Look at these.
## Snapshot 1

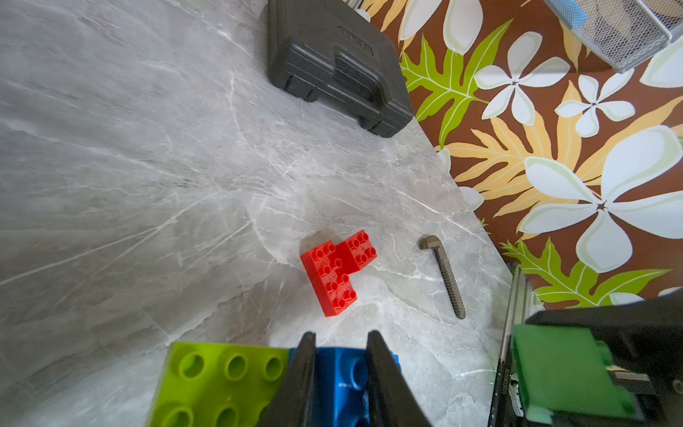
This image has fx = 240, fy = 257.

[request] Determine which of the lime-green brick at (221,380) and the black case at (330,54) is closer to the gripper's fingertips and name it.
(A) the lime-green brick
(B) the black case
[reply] A
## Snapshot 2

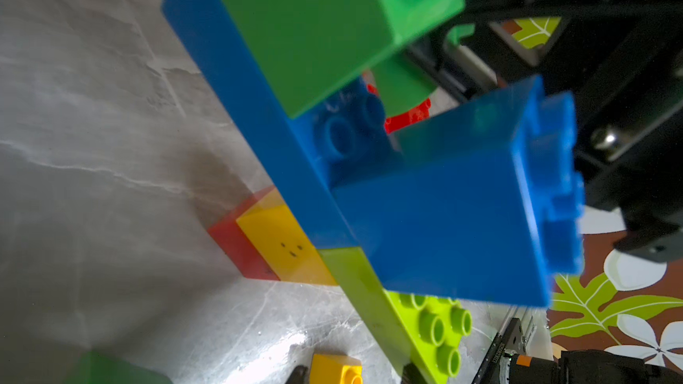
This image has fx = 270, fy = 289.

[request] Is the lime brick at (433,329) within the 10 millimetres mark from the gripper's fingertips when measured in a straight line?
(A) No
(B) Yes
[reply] A
